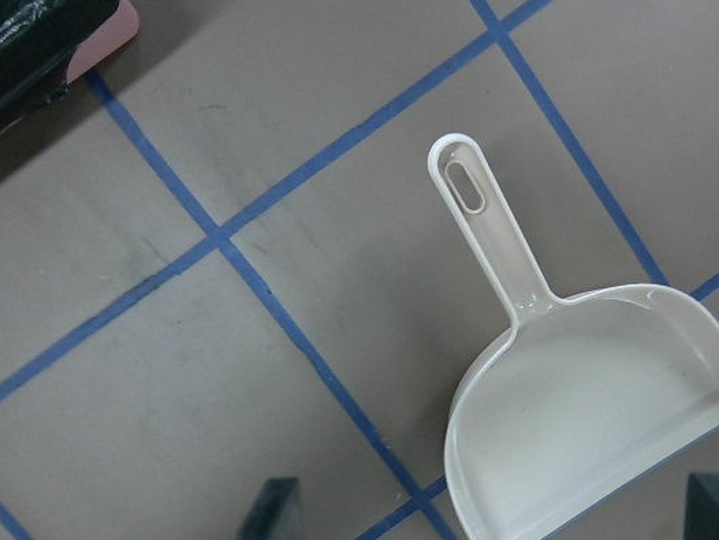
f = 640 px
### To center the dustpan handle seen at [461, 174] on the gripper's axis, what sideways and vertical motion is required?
9 mm to the left and 84 mm up.

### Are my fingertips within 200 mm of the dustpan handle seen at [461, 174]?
No.

